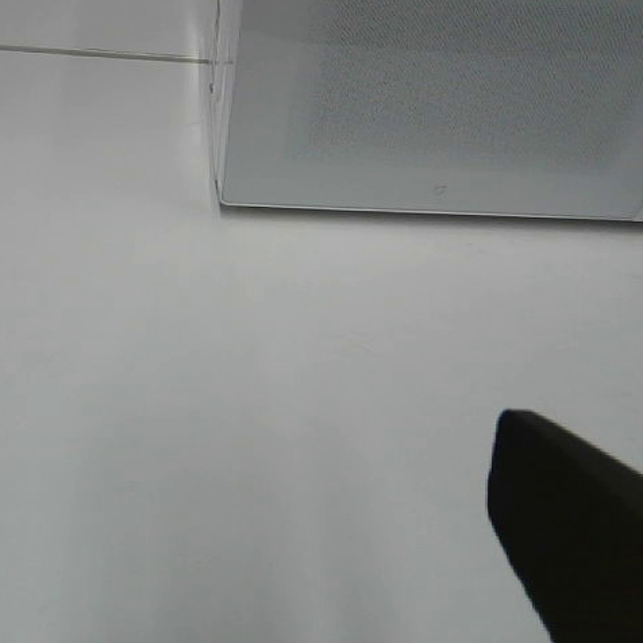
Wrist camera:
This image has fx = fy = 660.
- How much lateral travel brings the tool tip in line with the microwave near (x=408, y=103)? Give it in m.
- 0.127 m right
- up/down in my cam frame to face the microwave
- Up
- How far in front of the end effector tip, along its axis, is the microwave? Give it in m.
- 0.370 m
